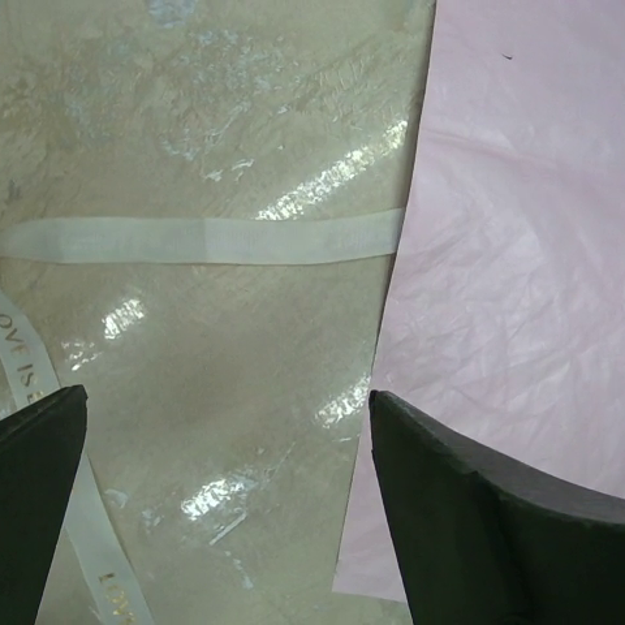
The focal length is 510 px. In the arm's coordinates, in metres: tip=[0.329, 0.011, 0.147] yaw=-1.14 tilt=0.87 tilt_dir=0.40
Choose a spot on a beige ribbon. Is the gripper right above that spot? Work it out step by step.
Beige ribbon: pixel (77, 240)
Going straight down, the gripper lands at: (225, 367)
Offset right in the image ≈ -0.081 m
Offset up in the image ≈ 0.069 m
Image right, in the arm's axes = (cos(yaw), sin(yaw)) = (cos(-1.14), sin(-1.14)) = (0.418, -0.909)
Image up, in the arm's axes = (-sin(yaw), cos(yaw)) = (0.909, 0.418)
Move = offset right × image right + offset up × image up = -0.081 × (0.418, -0.909) + 0.069 × (0.909, 0.418) = (0.029, 0.102) m
Goal = tip + move = (0.329, 0.011) + (0.029, 0.102) = (0.358, 0.113) m
Length of the move = √(0.029² + 0.102²) = 0.106 m
Lined up (within 0.02 m)? 0.106 ≥ 0.02, so no
